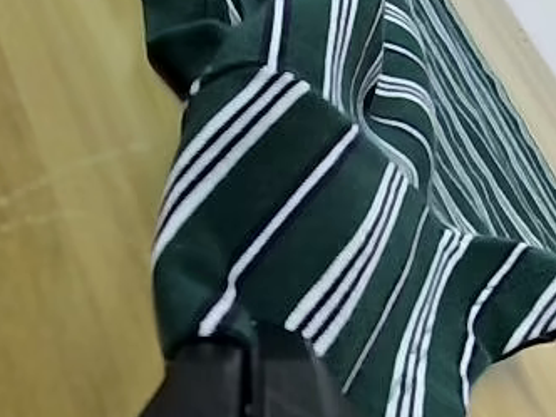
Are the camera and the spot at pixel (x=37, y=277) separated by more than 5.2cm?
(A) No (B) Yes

(B)

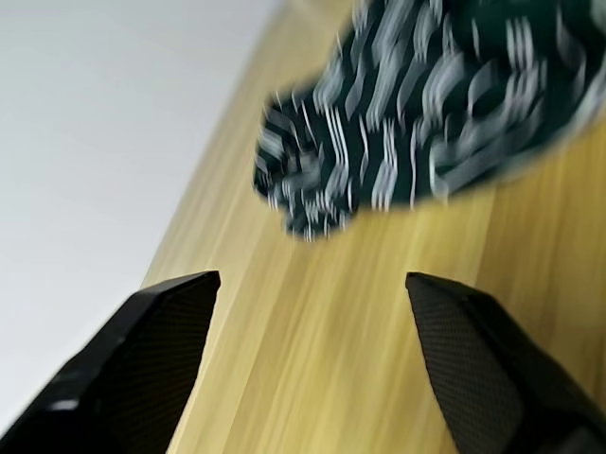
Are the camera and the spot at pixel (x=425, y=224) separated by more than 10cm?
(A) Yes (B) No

(A)

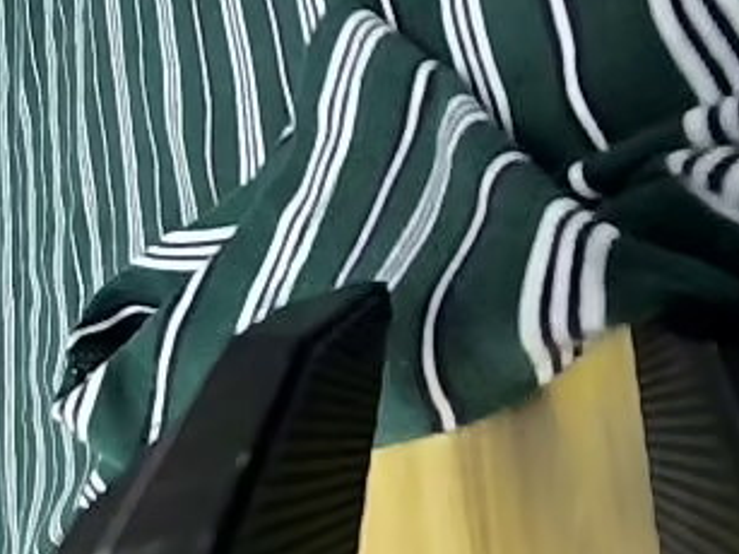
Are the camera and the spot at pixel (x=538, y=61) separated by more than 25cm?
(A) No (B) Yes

(A)

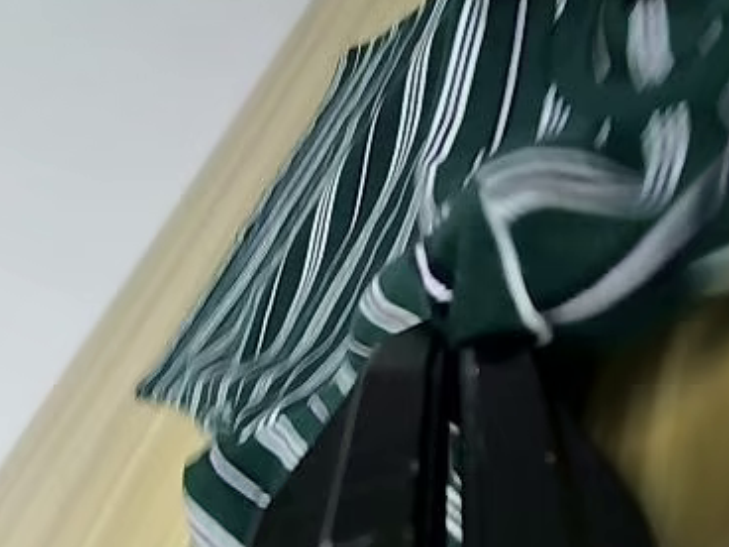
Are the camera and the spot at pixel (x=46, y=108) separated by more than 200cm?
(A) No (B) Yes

(A)

